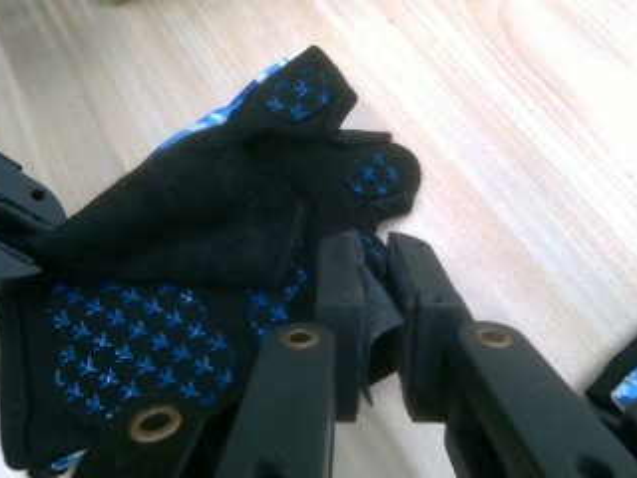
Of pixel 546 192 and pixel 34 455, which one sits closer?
pixel 34 455

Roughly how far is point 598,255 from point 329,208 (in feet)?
0.267

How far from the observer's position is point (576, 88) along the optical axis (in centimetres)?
15.0

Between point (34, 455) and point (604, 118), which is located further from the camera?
point (604, 118)

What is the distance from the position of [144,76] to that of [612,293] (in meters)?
0.169

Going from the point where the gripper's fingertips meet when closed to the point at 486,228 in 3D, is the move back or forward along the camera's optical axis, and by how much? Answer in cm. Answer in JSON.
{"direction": "forward", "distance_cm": 1.9}

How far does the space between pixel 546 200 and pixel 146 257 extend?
120 mm

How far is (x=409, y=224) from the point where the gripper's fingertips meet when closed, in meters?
0.028

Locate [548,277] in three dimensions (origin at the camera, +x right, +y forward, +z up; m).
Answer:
(0.067, 0.124, -0.011)

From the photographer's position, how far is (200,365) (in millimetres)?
95

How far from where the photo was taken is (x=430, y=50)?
15.8 cm

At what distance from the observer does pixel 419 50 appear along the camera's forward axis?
158mm

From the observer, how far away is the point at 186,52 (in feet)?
0.528

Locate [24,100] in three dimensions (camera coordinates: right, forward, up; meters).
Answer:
(-0.104, 0.155, 0.049)

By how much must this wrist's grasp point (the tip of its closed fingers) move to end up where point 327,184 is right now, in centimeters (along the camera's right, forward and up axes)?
(-0.9, 1.3, 2.2)

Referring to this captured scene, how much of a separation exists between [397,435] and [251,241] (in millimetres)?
63

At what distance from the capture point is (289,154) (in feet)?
0.409

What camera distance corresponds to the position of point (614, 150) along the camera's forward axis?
0.140 m

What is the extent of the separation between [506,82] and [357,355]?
0.127m

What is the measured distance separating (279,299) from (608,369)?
3.43 inches

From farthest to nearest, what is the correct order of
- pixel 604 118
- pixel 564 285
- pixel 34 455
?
pixel 604 118 > pixel 564 285 > pixel 34 455

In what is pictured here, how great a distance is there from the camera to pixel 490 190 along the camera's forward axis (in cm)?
13.6

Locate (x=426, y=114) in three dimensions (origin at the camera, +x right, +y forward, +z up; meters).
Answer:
(0.037, 0.147, 0.043)

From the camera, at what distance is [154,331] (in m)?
0.111

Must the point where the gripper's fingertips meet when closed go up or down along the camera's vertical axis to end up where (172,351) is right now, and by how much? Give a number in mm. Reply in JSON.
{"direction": "down", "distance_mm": 22}

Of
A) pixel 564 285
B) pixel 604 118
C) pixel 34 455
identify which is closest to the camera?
pixel 34 455

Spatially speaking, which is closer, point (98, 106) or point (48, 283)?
point (48, 283)
